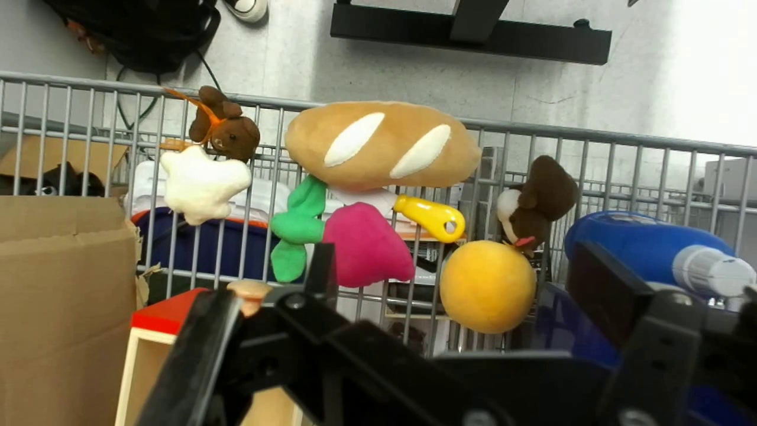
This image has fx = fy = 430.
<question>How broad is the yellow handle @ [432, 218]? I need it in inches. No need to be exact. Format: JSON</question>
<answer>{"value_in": 1}</answer>
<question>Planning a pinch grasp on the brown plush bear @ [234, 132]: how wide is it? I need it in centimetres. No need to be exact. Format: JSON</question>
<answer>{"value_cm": 4}</answer>
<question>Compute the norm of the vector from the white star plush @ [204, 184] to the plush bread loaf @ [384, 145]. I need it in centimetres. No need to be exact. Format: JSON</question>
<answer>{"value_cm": 14}</answer>
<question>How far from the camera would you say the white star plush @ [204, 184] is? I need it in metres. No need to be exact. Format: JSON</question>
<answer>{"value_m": 0.33}</answer>
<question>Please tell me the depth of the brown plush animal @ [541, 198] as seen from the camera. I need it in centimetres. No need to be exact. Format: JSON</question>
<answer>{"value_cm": 30}</answer>
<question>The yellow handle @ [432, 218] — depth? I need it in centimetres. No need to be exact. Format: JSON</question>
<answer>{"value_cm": 33}</answer>
